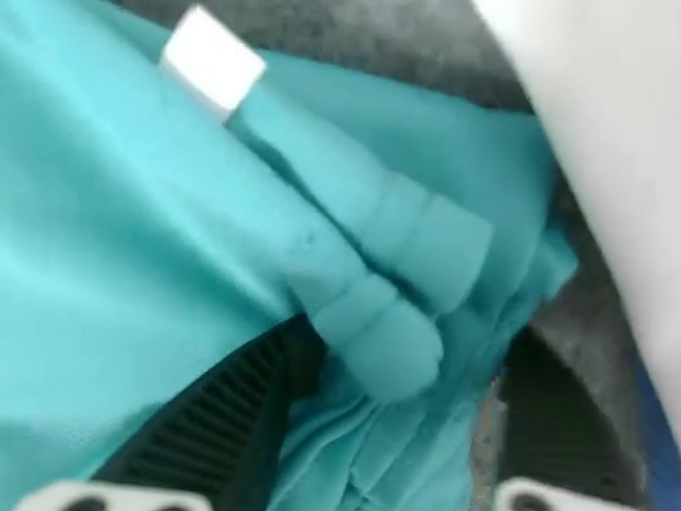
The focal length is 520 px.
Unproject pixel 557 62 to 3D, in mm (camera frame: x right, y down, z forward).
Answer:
(29, -26, 68)

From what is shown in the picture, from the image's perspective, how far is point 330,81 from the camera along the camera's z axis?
96mm

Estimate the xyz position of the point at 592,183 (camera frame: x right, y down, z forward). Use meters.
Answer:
(0.037, -0.011, 0.075)

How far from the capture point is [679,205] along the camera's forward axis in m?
0.07

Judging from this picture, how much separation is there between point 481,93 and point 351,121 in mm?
27

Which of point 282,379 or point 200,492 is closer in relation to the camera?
point 200,492

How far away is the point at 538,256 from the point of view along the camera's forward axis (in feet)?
0.33

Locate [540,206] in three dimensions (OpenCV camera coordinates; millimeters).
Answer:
(38, -9, 98)

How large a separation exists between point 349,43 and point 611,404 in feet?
0.36

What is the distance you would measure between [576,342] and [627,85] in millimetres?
77

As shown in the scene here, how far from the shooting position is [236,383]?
103 mm

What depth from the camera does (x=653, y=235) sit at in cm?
7.6

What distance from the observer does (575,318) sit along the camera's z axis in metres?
0.12

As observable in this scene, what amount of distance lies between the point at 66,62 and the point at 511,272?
0.285ft

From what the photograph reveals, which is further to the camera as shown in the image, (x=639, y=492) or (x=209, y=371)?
(x=209, y=371)

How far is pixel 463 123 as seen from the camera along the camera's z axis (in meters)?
0.10

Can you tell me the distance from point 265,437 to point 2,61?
78mm

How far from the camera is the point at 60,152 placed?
0.09 m

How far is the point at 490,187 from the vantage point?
9.8 centimetres

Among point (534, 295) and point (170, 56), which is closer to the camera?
point (170, 56)
